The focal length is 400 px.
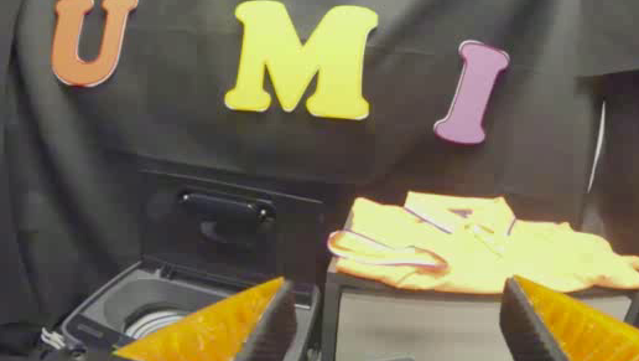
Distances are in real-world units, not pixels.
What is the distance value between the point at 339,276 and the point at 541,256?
0.262 metres

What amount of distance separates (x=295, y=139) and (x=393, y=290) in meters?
0.648

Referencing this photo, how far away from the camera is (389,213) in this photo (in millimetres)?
641

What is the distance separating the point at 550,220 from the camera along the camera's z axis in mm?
946

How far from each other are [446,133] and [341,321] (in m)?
0.689

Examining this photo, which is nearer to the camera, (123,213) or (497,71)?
(497,71)

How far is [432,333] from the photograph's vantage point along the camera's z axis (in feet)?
1.370

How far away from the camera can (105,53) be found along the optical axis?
0.963 m

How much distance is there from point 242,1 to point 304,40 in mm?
208

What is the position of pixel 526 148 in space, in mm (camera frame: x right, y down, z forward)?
(537, -87, 939)

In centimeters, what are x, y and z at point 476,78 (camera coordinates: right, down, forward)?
(39.5, -29.5, 92.9)

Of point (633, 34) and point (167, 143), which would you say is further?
point (167, 143)

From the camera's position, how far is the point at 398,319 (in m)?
0.418

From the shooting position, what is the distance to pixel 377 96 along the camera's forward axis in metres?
0.957

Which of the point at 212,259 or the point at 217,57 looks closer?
the point at 212,259

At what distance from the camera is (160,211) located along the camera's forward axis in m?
0.729

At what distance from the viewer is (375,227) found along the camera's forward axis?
58.2 cm
